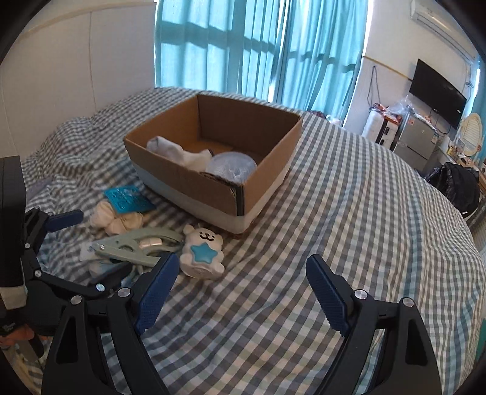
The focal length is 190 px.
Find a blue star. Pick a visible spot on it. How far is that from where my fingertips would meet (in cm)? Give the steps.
Where the fingertips would meet: pixel (244, 255), depth ≈ 12.9 cm
Blue star: pixel (201, 253), depth ≈ 19.4 cm
Forward = object depth − fingertip depth = 19.4 − 12.9 = 6.5 cm
Right of the fingertips ≈ -4.5 cm
Down from the fingertips ≈ 1.7 cm
Distance = √(forward² + right² + down²) = √(6.5² + (-4.5)² + 1.7²) = 8.1 cm
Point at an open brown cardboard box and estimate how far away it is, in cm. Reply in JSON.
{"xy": [202, 186], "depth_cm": 19.1}
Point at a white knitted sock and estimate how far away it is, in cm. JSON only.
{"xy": [179, 153], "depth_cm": 26.9}
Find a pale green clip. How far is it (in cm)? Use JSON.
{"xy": [136, 242], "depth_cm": 20.2}
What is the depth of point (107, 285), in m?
0.114
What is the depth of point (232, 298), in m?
0.185
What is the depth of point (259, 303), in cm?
18.1
